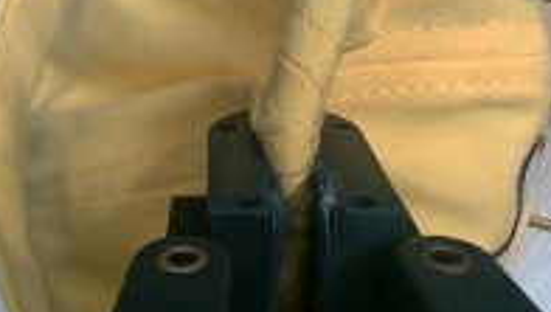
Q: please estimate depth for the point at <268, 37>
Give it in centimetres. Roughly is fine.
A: 14 cm
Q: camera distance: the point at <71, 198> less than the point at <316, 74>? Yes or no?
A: no
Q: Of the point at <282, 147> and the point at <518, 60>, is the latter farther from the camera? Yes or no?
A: yes
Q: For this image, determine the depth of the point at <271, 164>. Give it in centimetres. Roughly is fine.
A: 10 cm
